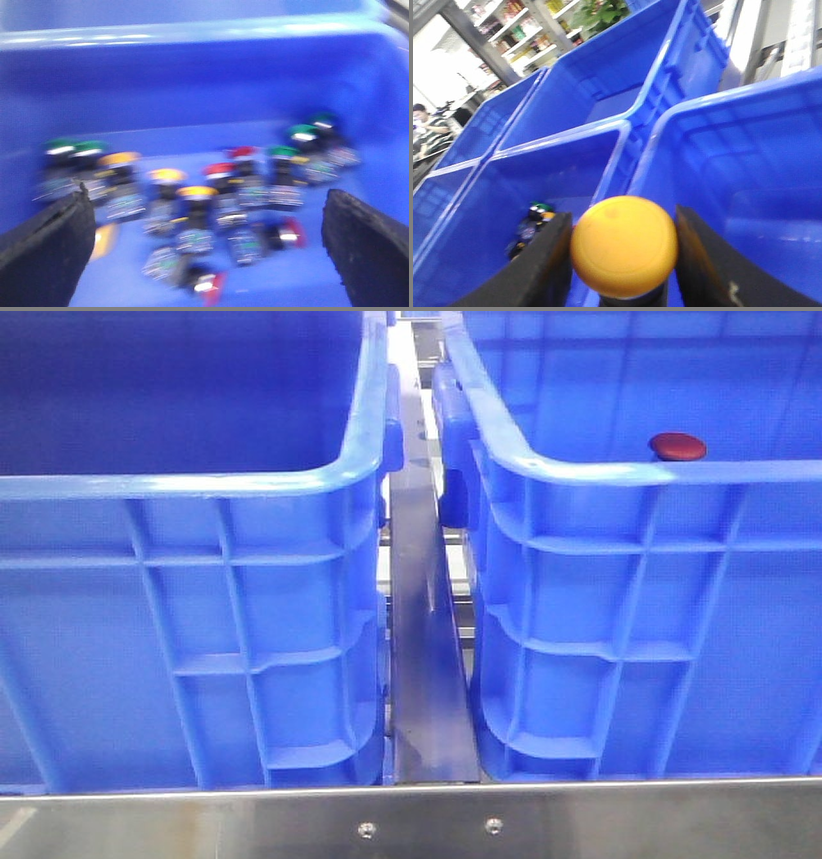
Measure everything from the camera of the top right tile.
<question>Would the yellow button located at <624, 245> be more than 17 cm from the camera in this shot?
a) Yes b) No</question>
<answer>b)</answer>
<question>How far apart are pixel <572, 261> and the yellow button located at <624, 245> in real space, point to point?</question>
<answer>1.8 cm</answer>
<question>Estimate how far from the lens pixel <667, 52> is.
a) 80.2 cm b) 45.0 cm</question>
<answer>b)</answer>
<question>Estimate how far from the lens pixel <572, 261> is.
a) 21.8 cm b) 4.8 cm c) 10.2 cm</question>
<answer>c)</answer>
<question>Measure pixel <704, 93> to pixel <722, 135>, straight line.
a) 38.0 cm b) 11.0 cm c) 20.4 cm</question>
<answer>c)</answer>
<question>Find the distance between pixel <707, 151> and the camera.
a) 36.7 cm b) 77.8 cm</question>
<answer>a)</answer>
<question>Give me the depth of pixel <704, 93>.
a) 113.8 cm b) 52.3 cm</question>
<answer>b)</answer>
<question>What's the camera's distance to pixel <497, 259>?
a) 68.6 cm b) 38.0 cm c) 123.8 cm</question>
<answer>a)</answer>
